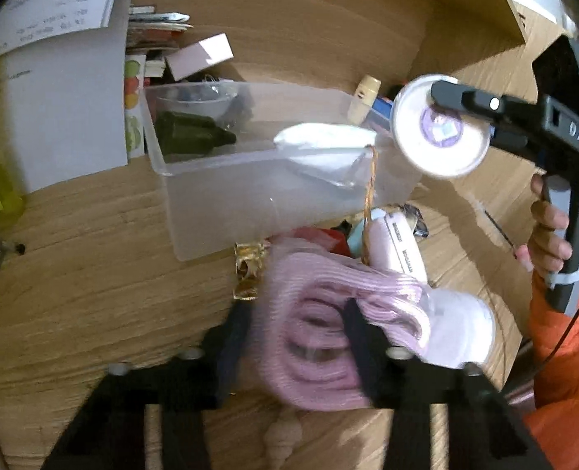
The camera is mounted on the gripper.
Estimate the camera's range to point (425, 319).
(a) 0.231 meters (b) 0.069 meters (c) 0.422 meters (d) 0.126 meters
d
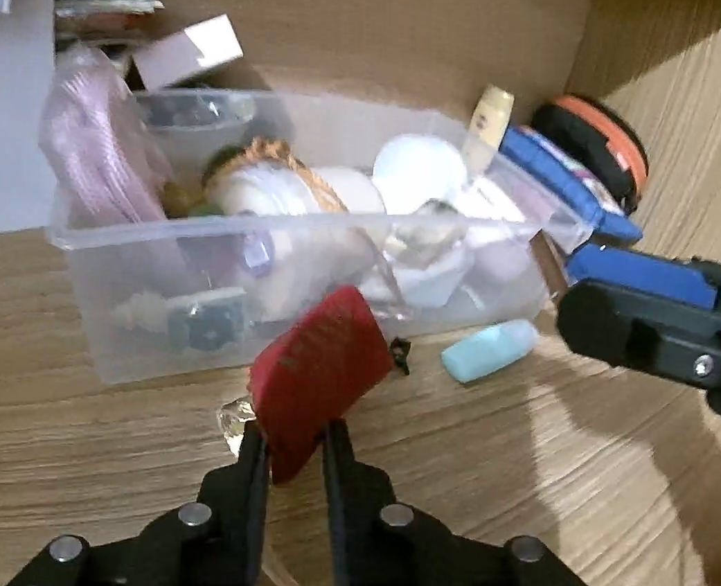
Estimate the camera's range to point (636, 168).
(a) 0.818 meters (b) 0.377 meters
b
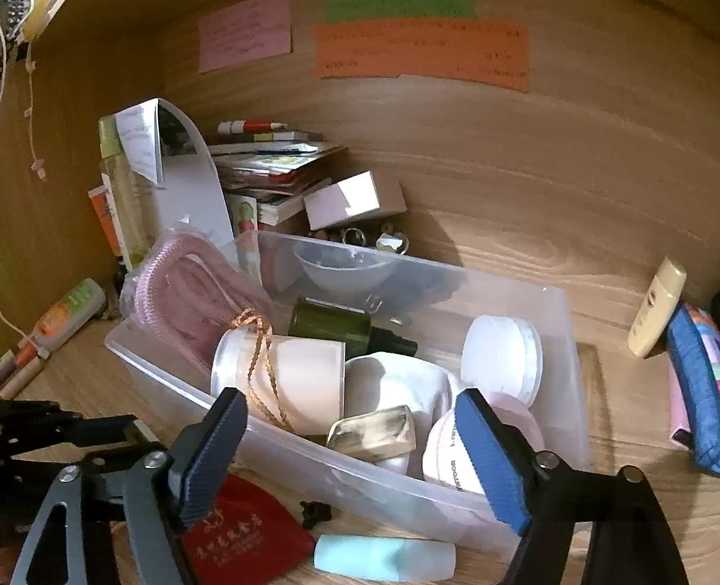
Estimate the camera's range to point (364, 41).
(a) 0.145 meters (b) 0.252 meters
b
